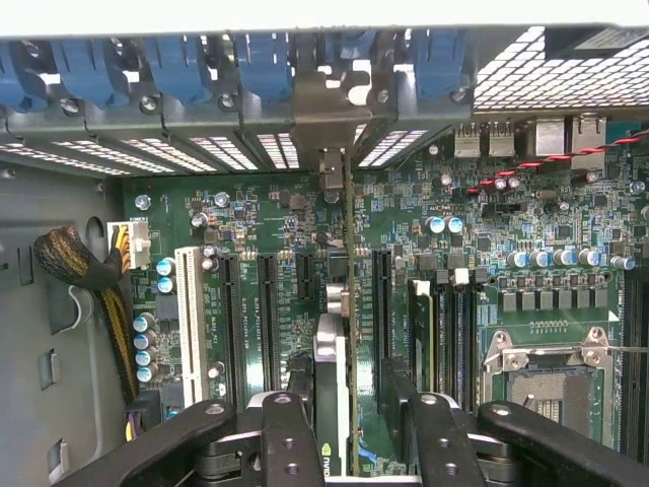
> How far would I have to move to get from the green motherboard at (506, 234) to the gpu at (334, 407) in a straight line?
5.6 in
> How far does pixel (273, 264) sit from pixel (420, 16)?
6.3 in
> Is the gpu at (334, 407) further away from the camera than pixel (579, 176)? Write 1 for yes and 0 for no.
0
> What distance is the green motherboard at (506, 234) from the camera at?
8.6 in
